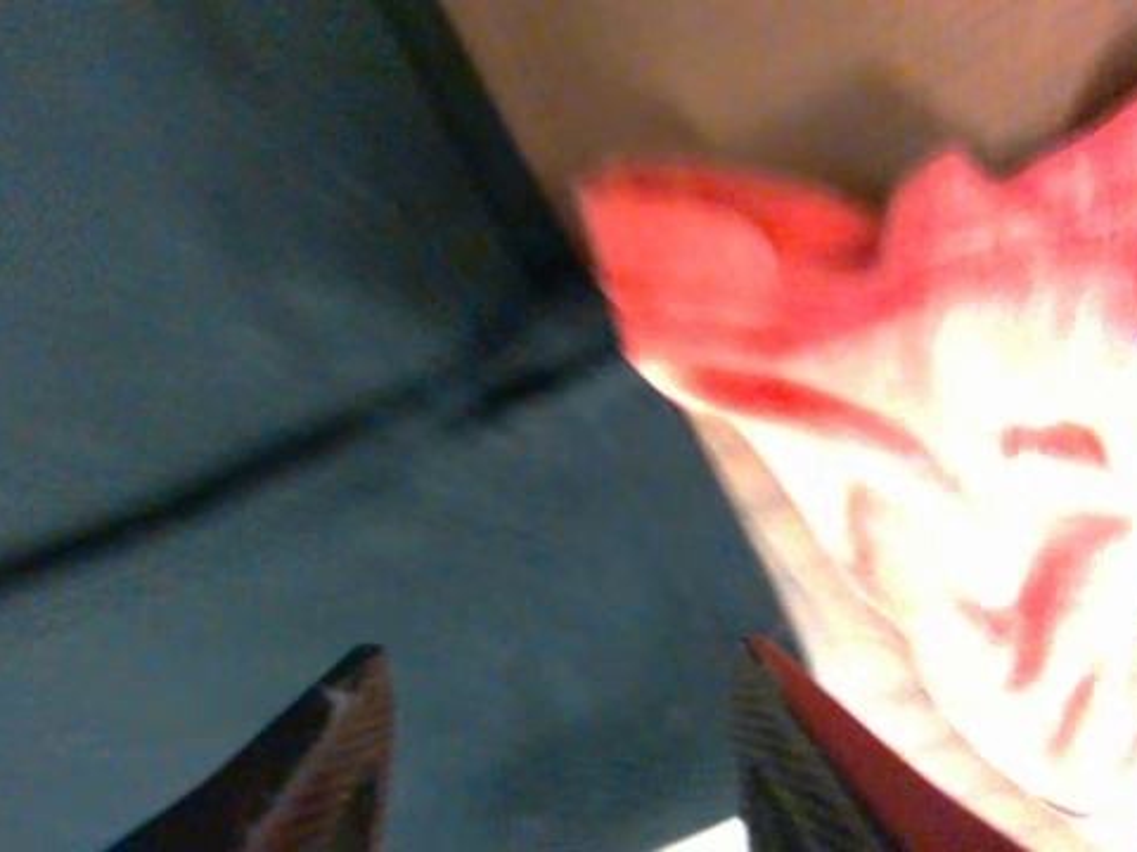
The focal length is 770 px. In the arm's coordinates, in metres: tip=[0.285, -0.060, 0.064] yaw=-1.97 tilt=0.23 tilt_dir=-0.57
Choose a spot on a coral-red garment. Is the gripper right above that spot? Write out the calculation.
Coral-red garment: at (1007, 363)
Spot straight below the gripper: (544, 514)
Offset right in the picture ≈ 0.076 m
Offset up in the picture ≈ 0.038 m
Picture right, in the arm's axes = (cos(yaw), sin(yaw)) = (cos(-1.97), sin(-1.97)) = (-0.389, -0.921)
Picture up, in the arm's axes = (-sin(yaw), cos(yaw)) = (0.921, -0.389)
Move = offset right × picture right + offset up × picture up = 0.076 × (-0.389, -0.921) + 0.038 × (0.921, -0.389) = (0.005, -0.085) m
New position = tip + move = (0.285, -0.060) + (0.005, -0.085) = (0.290, -0.145) m
Distance to move = √(0.005² + (-0.085)²) = 0.085 m
Lined up (within 0.02 m)? 0.085 ≥ 0.02, so no
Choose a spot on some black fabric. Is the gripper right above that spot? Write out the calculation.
Black fabric: at (171, 273)
Spot straight below the gripper: (544, 514)
Offset right in the picture ≈ -0.075 m
Offset up in the picture ≈ 0.052 m
Picture right, in the arm's axes = (cos(yaw), sin(yaw)) = (cos(-1.97), sin(-1.97)) = (-0.389, -0.921)
Picture up, in the arm's axes = (-sin(yaw), cos(yaw)) = (0.921, -0.389)
Move = offset right × picture right + offset up × picture up = -0.075 × (-0.389, -0.921) + 0.052 × (0.921, -0.389) = (0.077, 0.049) m
New position = tip + move = (0.285, -0.060) + (0.077, 0.049) = (0.362, -0.011) m
Distance to move = √(0.077² + 0.049²) = 0.091 m
Lined up (within 0.02 m)? 0.091 ≥ 0.02, so no
